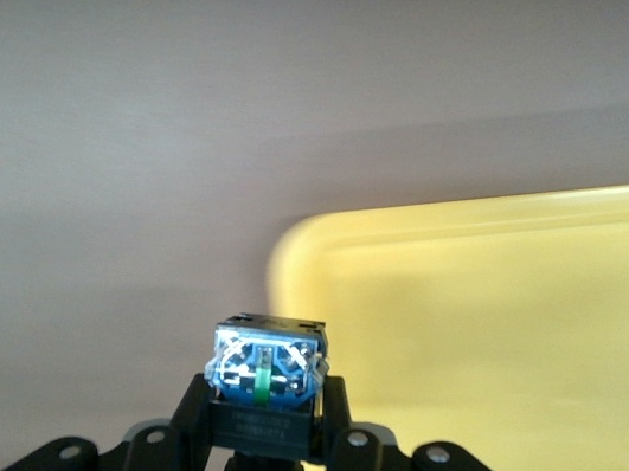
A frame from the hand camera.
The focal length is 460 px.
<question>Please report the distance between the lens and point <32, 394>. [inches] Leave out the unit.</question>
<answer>11.7</answer>
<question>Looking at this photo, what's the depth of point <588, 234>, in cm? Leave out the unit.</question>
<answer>26.5</answer>
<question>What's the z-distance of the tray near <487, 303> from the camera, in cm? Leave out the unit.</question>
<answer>27.4</answer>
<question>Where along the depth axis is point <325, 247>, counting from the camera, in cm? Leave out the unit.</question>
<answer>24.5</answer>
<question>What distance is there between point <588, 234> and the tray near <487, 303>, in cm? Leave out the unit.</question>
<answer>6.8</answer>
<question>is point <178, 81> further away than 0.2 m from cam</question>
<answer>yes</answer>
